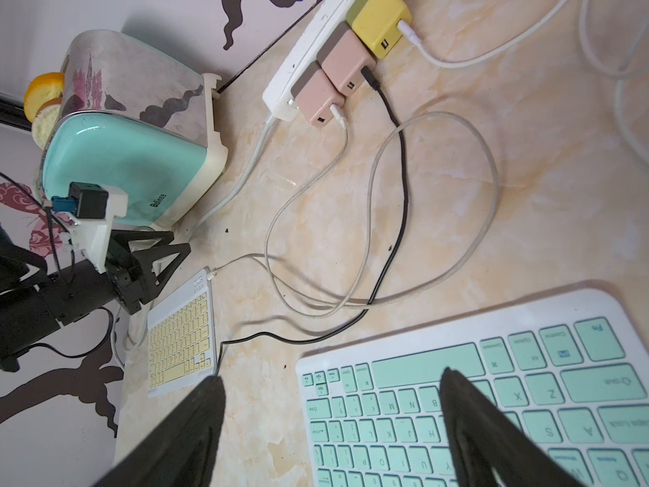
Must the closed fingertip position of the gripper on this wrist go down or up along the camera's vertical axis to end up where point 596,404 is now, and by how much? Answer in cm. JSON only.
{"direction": "down", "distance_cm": 3.2}

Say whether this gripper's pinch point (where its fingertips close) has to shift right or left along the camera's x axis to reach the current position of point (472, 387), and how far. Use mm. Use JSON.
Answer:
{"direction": "right", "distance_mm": 45}

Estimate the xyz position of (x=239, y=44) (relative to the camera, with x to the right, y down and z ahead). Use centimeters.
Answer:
(-13.7, -30.3, 43.7)

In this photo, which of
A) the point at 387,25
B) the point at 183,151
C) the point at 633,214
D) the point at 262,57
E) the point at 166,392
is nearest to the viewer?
the point at 633,214

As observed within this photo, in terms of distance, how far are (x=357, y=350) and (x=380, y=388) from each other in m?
0.033

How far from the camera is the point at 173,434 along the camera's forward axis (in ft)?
0.237

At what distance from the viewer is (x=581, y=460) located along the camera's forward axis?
0.474 feet

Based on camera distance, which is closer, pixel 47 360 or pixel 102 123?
pixel 102 123

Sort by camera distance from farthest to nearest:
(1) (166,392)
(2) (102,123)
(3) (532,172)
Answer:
(1) (166,392)
(2) (102,123)
(3) (532,172)

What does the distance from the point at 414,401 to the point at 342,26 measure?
1.037 ft

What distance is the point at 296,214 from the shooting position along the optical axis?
1.057ft

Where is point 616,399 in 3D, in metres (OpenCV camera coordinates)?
(0.149, 0.074, 0.138)

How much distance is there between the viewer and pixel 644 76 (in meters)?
0.145

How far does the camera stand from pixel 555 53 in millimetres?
173

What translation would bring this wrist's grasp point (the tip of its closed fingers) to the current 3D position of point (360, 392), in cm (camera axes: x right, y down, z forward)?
(2.9, 7.1, 14.0)

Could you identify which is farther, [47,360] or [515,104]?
[47,360]

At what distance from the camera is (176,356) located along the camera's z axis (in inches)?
18.61

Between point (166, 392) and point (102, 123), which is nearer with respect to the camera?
point (102, 123)

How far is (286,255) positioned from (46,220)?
2.145 feet

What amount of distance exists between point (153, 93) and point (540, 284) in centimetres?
47.8

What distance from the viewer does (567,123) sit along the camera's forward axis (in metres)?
0.165

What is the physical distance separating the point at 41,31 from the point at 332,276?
1.940ft

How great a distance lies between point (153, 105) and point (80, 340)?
22.85 inches

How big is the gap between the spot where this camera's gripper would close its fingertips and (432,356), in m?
0.133

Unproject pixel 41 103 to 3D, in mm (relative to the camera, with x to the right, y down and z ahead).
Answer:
(-369, -171, 357)

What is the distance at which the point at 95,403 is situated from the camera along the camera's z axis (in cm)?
66.0

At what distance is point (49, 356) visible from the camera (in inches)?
24.01
